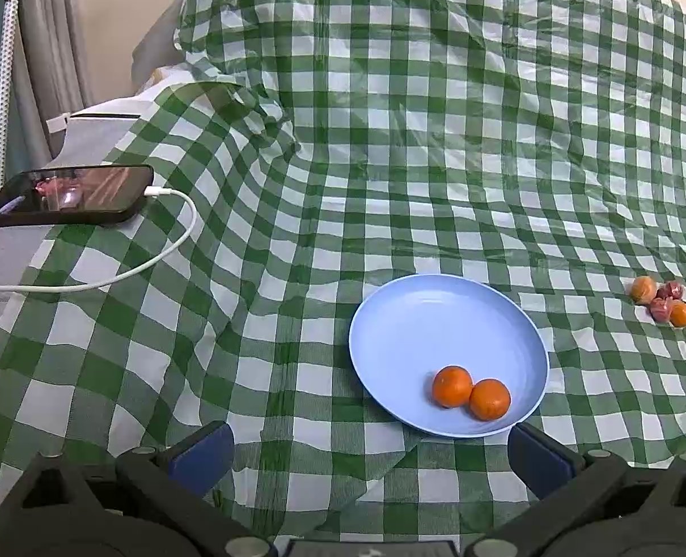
The 3D distance between the point at column 504, row 43 and the point at column 26, row 286 comes to 69.6 centimetres.
From the lens, the point at column 474, row 369 is about 39.5 centimetres away.
When the point at column 504, row 43 and the point at column 121, row 78 are compared by camera distance, the farther is the point at column 121, row 78.
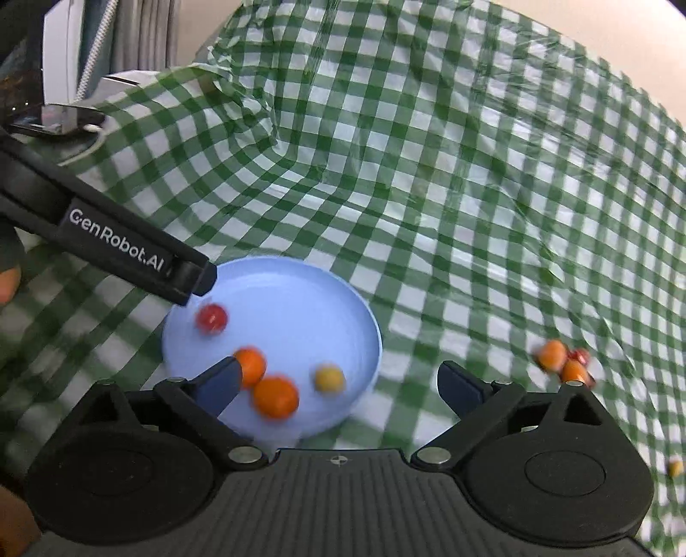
The 3D distance between the point at column 245, row 417 and the point at column 118, row 110 comes to 40.6 centimetres.
From the lens, the point at column 444, row 29 is about 41.2 centimetres away.
When the point at column 106, row 256 and the point at column 245, row 417 are compared by camera distance, the farther is the point at column 245, row 417.
